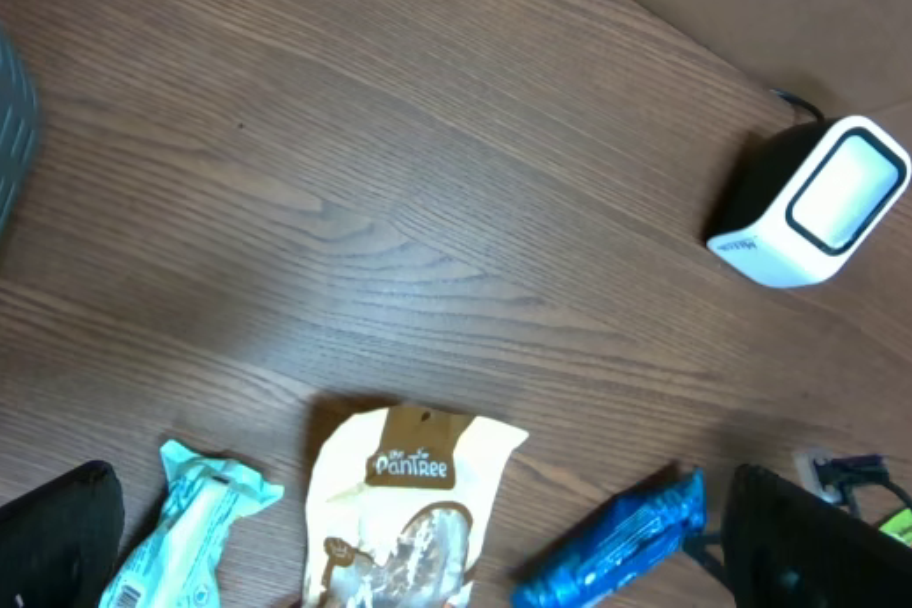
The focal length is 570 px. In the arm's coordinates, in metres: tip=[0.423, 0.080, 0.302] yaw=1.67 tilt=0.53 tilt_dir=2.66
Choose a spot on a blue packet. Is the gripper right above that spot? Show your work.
Blue packet: pixel (619, 547)
Spot straight below the gripper: (274, 333)
Error right in the image: about 0.261 m
Error up in the image: about -0.171 m
Image right, in the arm's axes = (cos(yaw), sin(yaw)) = (cos(1.67), sin(1.67)) = (-0.099, 0.995)
Image up, in the arm's axes = (-sin(yaw), cos(yaw)) = (-0.995, -0.099)
Move = error right * image right + error up * image up = 0.261 * (-0.099, 0.995) + (-0.171) * (-0.995, -0.099) = (0.144, 0.277) m
Goal = tip + move = (0.423, 0.080) + (0.144, 0.277) = (0.567, 0.357) m
Distance to move = sqrt(0.144^2 + 0.277^2) = 0.312 m
Lined up (within 0.02 m)? 0.312 >= 0.02, so no
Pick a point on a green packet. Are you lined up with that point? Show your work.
Green packet: pixel (222, 492)
Spot straight below the gripper: (274, 333)
Error right in the image: about -0.033 m
Error up in the image: about -0.093 m
Image right, in the arm's axes = (cos(yaw), sin(yaw)) = (cos(1.67), sin(1.67)) = (-0.099, 0.995)
Image up, in the arm's axes = (-sin(yaw), cos(yaw)) = (-0.995, -0.099)
Move = error right * image right + error up * image up = -0.033 * (-0.099, 0.995) + (-0.093) * (-0.995, -0.099) = (0.096, -0.024) m
Goal = tip + move = (0.423, 0.080) + (0.096, -0.024) = (0.519, 0.056) m
Distance to move = sqrt(0.096^2 + (-0.024)^2) = 0.099 m
Lined up (within 0.02 m)? 0.099 >= 0.02, so no
